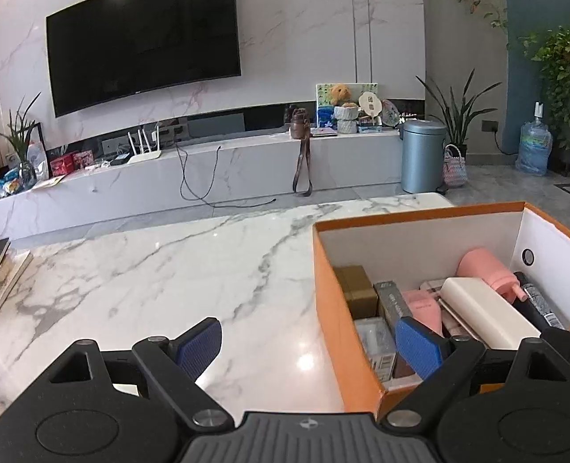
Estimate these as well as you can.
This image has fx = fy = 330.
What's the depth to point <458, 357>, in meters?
0.081

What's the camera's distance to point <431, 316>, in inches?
11.8

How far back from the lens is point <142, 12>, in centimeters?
143.7

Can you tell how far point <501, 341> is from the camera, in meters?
0.234

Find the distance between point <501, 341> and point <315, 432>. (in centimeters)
26.3

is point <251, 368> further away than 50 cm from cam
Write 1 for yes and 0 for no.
0

